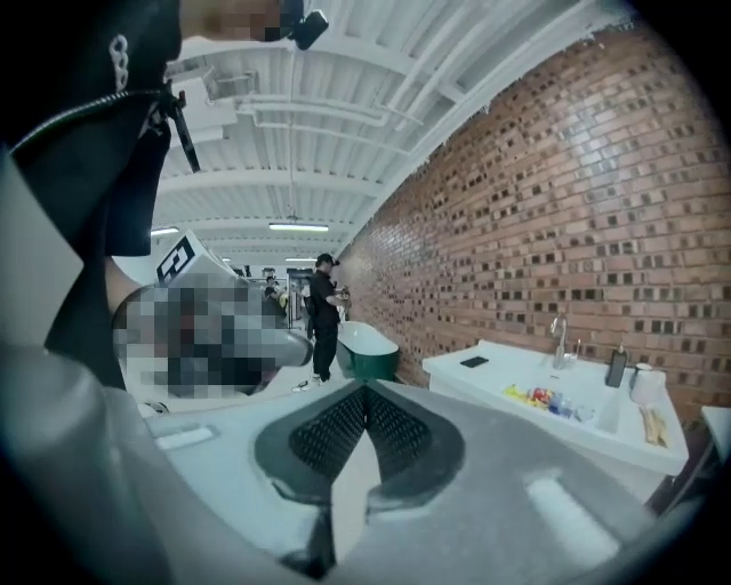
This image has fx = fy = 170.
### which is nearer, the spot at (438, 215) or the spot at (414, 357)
The spot at (438, 215).

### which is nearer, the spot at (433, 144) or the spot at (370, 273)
The spot at (433, 144).

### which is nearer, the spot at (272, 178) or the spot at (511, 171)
The spot at (511, 171).

